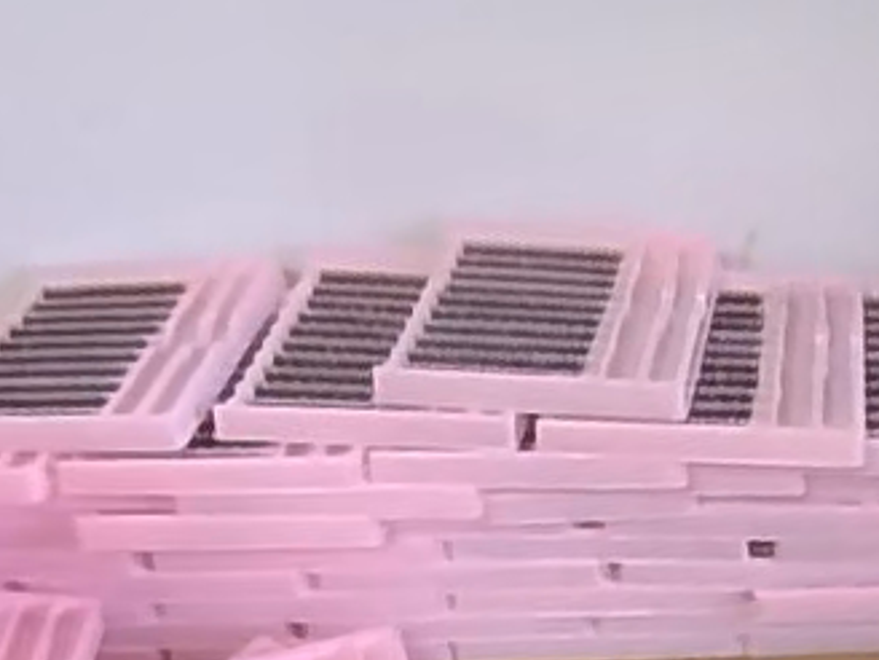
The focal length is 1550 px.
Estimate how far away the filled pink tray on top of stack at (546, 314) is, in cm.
69.1
